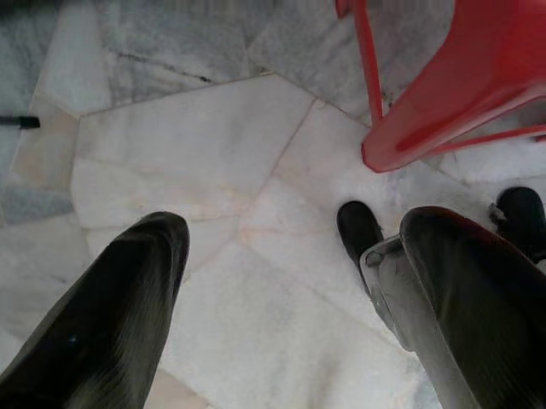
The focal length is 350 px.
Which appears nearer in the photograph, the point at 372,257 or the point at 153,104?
the point at 372,257

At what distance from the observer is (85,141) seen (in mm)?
704

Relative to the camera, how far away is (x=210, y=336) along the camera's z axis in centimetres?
69.2

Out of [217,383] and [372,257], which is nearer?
[372,257]

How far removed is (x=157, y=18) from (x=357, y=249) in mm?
576

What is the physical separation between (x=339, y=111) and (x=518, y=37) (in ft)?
1.43

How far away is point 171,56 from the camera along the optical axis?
66.8 cm

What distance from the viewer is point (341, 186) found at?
2.118 ft

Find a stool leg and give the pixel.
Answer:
(444, 101)

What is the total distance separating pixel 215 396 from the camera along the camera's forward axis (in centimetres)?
70.0

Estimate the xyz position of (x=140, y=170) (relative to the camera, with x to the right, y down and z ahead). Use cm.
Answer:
(-27.2, -6.7, 69.2)

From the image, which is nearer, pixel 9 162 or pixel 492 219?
pixel 492 219

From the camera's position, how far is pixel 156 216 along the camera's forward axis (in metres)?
0.10

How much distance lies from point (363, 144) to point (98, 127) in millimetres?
523

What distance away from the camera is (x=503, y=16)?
21.1 centimetres

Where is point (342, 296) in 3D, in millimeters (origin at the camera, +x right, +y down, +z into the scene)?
(124, 174, 654)

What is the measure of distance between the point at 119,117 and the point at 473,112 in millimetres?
632

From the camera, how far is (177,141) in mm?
678
